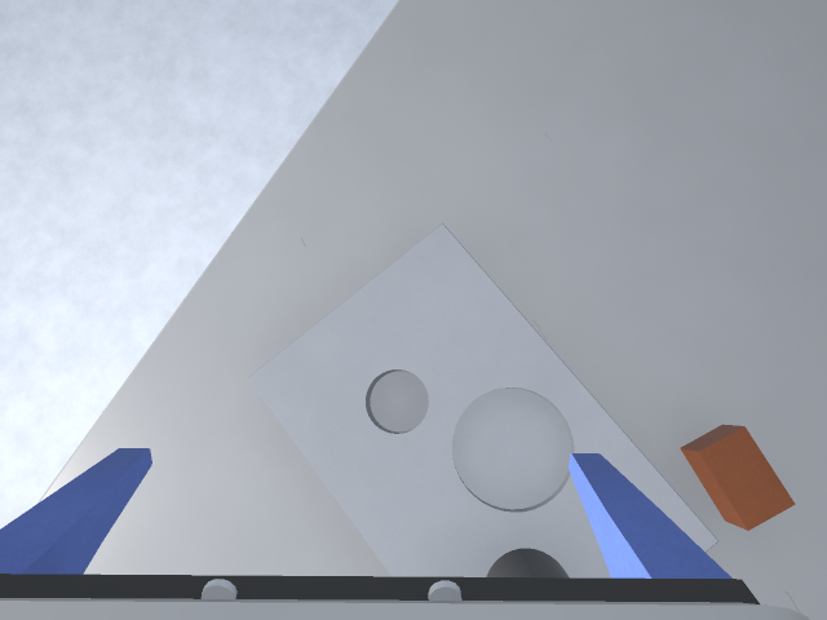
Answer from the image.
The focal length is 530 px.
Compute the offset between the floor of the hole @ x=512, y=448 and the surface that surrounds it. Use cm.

0.6

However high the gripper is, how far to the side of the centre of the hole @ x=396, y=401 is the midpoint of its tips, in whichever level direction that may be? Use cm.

1.5

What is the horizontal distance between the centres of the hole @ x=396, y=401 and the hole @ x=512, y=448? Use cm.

5.2

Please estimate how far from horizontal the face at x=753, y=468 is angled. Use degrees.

0

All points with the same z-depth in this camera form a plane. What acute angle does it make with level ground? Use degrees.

11

